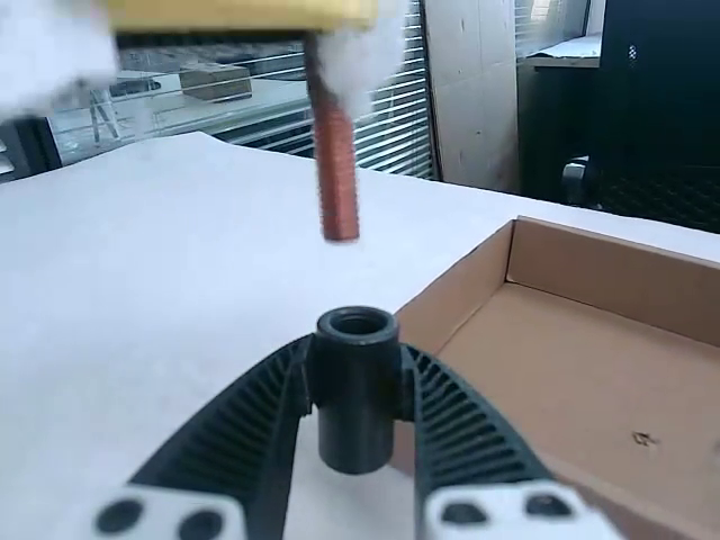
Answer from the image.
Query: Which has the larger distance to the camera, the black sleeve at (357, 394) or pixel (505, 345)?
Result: Pixel (505, 345) sits farther back.
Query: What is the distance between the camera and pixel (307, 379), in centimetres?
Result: That's 12.1 centimetres.
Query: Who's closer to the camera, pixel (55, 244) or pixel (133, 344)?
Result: Pixel (133, 344) is nearer the lens.
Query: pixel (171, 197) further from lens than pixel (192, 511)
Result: yes
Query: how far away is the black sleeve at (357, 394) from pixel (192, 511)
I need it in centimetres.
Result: Just about 5.1 centimetres.
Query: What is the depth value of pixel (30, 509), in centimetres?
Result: The depth is 19.3 centimetres.
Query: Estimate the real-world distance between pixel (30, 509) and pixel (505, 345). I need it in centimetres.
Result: 21.3 centimetres or so.
